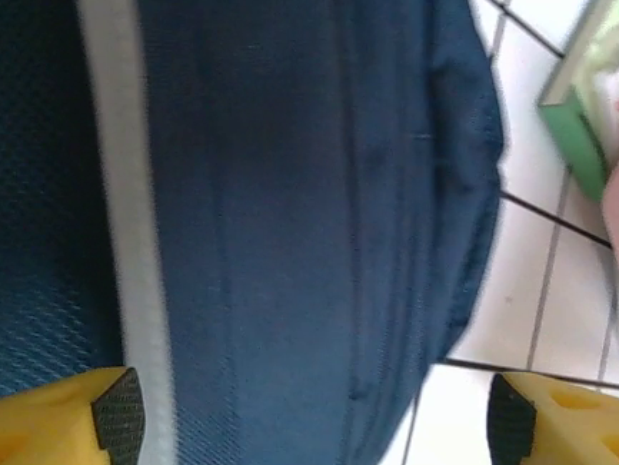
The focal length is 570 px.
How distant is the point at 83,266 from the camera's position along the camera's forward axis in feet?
0.370

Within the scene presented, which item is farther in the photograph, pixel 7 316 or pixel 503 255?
pixel 503 255

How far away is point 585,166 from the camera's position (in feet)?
1.189

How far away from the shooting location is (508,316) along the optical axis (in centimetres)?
34.6

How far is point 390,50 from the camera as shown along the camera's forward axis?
6.01 inches

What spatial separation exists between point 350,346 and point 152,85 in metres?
0.084

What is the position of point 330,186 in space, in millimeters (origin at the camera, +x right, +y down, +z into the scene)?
(5, -11, 140)

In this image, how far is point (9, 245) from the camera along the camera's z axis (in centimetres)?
10.4

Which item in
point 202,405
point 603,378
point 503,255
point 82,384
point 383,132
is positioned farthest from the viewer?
point 603,378

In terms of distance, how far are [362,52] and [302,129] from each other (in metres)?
0.029

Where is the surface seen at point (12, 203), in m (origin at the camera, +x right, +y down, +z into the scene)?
(-0.055, -0.005, 0.103)

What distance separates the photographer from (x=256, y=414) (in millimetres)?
137

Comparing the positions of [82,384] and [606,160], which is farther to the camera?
[606,160]

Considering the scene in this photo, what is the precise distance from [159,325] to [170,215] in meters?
0.023

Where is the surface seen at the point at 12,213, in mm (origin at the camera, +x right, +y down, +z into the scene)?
(-55, -3, 103)

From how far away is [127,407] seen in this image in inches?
3.57

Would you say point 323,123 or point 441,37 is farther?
point 441,37

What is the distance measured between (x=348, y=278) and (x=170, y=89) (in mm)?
66

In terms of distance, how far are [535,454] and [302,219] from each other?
2.90 inches

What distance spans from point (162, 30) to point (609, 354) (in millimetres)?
432

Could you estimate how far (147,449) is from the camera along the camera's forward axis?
0.396 ft

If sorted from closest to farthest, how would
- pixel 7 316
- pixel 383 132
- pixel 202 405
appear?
pixel 7 316 → pixel 202 405 → pixel 383 132

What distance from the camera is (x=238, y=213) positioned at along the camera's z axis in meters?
0.125
